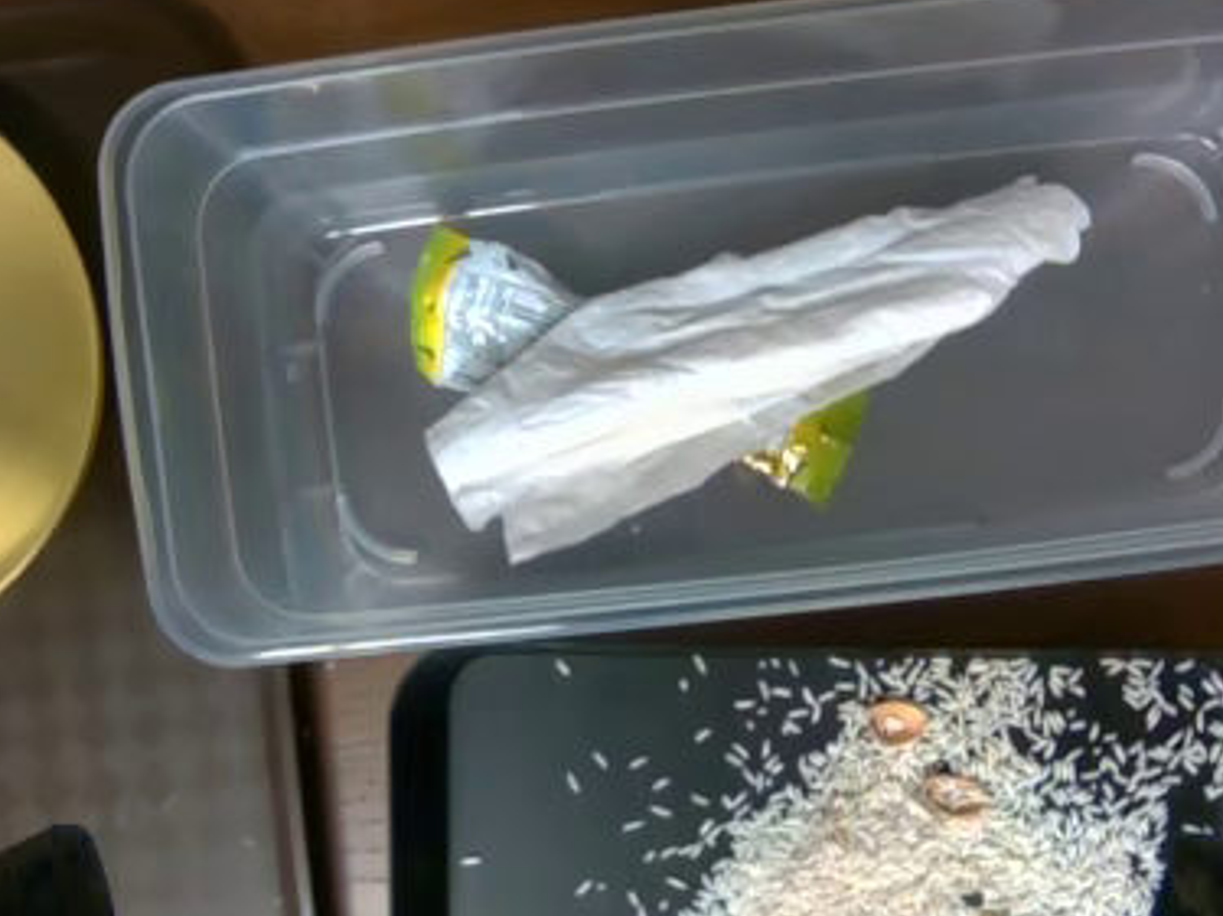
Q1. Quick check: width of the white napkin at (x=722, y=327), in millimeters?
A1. 51mm.

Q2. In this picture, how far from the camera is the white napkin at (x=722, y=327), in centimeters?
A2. 29.6cm.

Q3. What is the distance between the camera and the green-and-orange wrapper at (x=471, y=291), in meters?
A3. 0.309m.

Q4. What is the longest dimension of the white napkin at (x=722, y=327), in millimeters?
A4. 198mm.

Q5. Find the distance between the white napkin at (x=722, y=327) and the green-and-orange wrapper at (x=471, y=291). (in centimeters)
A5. 7.4cm.

